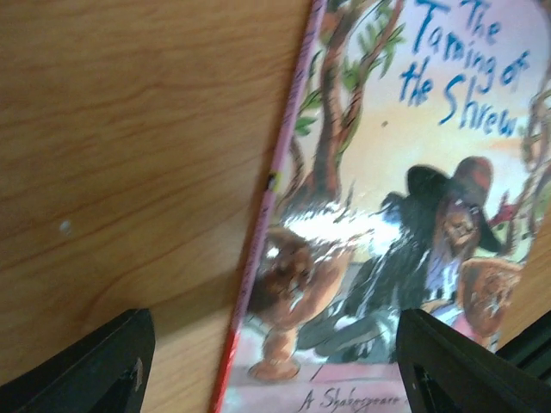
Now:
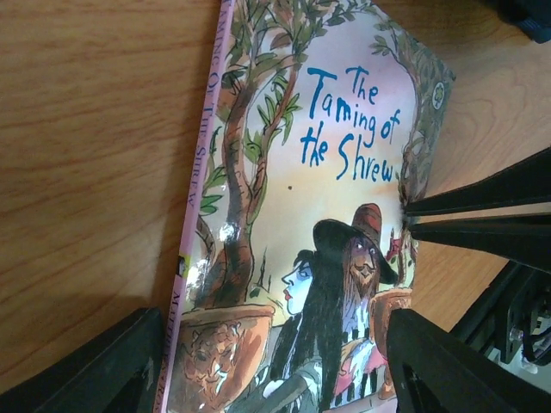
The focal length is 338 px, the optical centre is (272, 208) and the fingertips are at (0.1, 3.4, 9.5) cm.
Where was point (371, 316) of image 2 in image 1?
[461, 280]
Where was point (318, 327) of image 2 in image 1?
[400, 276]
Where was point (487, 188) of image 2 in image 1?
out of view
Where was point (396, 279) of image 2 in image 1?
[501, 248]
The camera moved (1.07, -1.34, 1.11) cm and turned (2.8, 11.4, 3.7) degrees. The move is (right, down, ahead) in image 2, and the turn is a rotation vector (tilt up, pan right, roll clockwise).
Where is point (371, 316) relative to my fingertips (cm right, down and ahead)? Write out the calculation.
Same point in image 1: (461, 280)
Lens distortion: small
Without the rotation = (461, 280) rotated by (-2.8, -11.4, -3.7) degrees = (386, 281)
Shift in y = 281 − 316 = -35 px
Pixels from centre = 281 − 208 = 73 px
Depth = (focal length × move down − pixels from centre × move ahead) ÷ shift = (338 × (-1.34) − 73 × 1.11) ÷ (-35) = (-452.92 − 81.03) ÷ (-35) = -533.95 ÷ (-35) = 15.3 cm
Right of the camera = (x − centre x) × depth ÷ focal length = (371 − 272) × 15.3 ÷ 338 = 4.5 cm
Down from the camera = (y − centre y) × depth ÷ focal length = (316 − 208) × 15.3 ÷ 338 = 4.9 cm
From the fingertips = (right, down, depth) − fingertips = (4.5, 4.9, 15.3) − (0.1, 3.4, 9.5) = (4.4, 1.5, 5.8) cm
Would the fingertips close on that exact spot? no
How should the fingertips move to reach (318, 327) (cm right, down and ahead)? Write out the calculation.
Same point in image 1: (400, 276)
Lens distortion: small
Without the rotation = (400, 276) rotated by (-2.8, -11.4, -3.7) degrees = (333, 283)
Shift in y = 283 − 327 = -44 px
Pixels from centre = 283 − 208 = 75 px
Depth = (focal length × move down − pixels from centre × move ahead) ÷ shift = (338 × (-1.34) − 75 × 1.11) ÷ (-44) = (-452.92 − 83.25) ÷ (-44) = -536.17 ÷ (-44) = 12.2 cm
Right of the camera = (x − centre x) × depth ÷ focal length = (318 − 272) × 12.2 ÷ 338 = 1.7 cm
Down from the camera = (y − centre y) × depth ÷ focal length = (327 − 208) × 12.2 ÷ 338 = 4.3 cm
From the fingertips = (right, down, depth) − fingertips = (1.7, 4.3, 12.2) − (0.1, 3.4, 9.5) = (1.6, 0.9, 2.7) cm
Would the fingertips close on that exact spot? no
